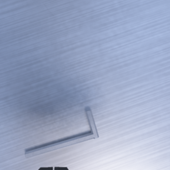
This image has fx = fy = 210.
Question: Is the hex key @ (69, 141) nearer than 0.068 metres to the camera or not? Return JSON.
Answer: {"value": false}

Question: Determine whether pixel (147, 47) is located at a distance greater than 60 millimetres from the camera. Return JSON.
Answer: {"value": true}

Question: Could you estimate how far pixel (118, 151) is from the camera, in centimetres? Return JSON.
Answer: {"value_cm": 13.9}

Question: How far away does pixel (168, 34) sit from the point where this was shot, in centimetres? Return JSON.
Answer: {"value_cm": 14.5}

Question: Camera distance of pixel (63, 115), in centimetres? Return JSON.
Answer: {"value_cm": 13.8}

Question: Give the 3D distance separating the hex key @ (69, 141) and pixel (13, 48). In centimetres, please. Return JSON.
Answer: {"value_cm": 7.2}

